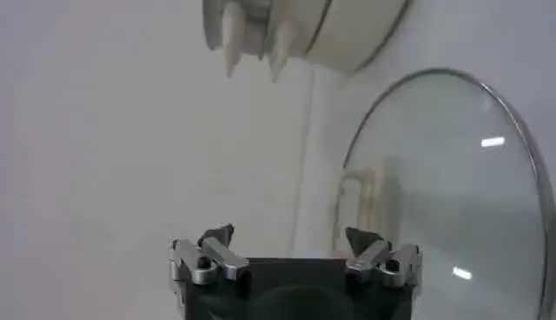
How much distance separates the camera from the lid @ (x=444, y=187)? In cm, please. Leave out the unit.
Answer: 23.4
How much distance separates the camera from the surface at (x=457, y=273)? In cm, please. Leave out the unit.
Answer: 21.2
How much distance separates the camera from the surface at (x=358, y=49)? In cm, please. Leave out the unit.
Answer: 36.8
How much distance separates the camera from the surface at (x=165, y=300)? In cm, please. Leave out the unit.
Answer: 62.3
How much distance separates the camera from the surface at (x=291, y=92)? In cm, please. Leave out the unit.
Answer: 68.0
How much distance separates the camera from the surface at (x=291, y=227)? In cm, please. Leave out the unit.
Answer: 67.7
